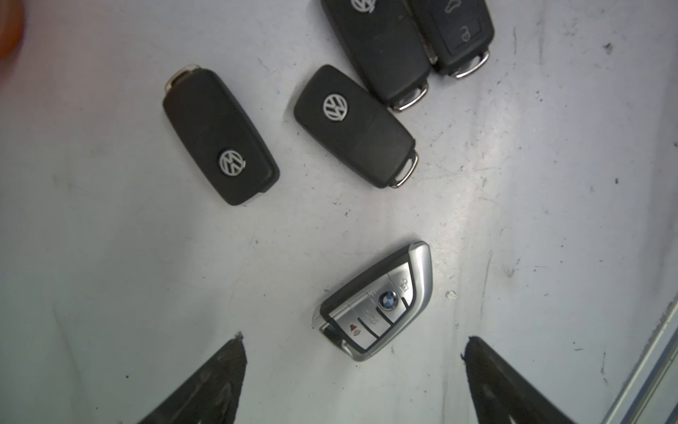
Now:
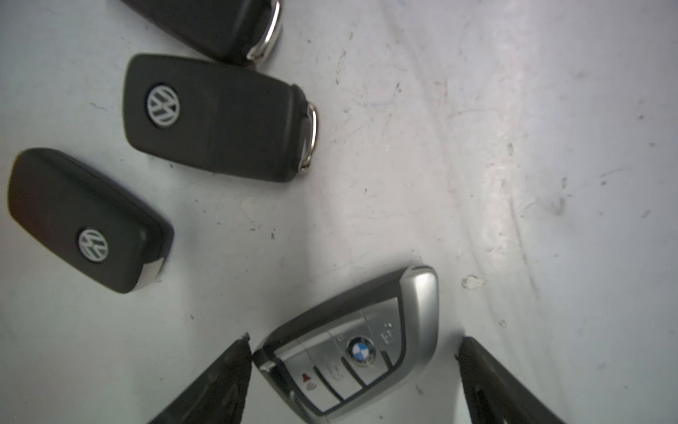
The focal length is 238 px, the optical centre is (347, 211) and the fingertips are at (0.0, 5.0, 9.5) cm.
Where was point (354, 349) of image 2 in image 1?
[384, 299]
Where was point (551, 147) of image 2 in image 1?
[519, 240]
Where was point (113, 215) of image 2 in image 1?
[257, 150]
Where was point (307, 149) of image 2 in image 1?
[403, 178]
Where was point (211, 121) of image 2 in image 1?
[360, 133]
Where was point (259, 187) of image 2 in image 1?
[354, 179]
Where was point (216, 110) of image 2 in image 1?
[367, 129]
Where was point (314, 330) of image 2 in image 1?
[357, 293]
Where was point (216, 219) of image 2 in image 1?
[312, 184]
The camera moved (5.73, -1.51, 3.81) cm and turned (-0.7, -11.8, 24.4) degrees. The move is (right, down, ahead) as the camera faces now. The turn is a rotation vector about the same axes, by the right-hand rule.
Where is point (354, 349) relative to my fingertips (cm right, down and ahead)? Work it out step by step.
Same point in image 1: (384, 299)
Lens distortion: small
Corrected for the turn = (384, 299) rotated by (0.7, 11.8, -24.4) degrees = (471, 267)
Parallax in x = 471 - 354 = 117 px
Pixels from centre = 471 - 347 = 124 px
Depth = (focal length × move right - pixels from centre × move ahead) / parallax = (238 × 5.73 - 124 × 3.81) / 117 = (1363.74 - 472.44) / 117 = 891.3 / 117 = 7.6 cm
Right of the camera ≈ 0.2 cm
Down from the camera ≈ 4.1 cm
Offset = (right, down, depth) - fingertips = (0.2, 4.1, 7.6) - (0.0, 5.0, 9.5) = (0.2, -0.9, -1.9) cm
Would the fingertips close on that exact spot? maybe
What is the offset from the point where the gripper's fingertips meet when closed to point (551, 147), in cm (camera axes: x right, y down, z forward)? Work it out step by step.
Same point in image 1: (519, 240)
Lens distortion: small
Corrected for the turn = (519, 240) rotated by (0.7, 11.8, -24.4) degrees = (602, 142)
Parallax in x = 602 - 551 = 51 px
Pixels from centre = 602 - 347 = 255 px
Depth = (focal length × move right - pixels from centre × move ahead) / parallax = (238 × 5.73 - 255 × 3.81) / 51 = (1363.74 - 971.55) / 51 = 392.19 / 51 = 7.7 cm
Right of the camera = (x - centre x) × depth / focal length = (551 - 347) × 7.7 / 238 = 6.6 cm
Down from the camera = (y - centre y) × depth / focal length = (147 - 211) × 7.7 / 238 = -2.1 cm
Offset = (right, down, depth) - fingertips = (6.6, -2.1, 7.7) - (0.0, 5.0, 9.5) = (6.6, -7.1, -1.8) cm
Would the fingertips close on that exact spot? no
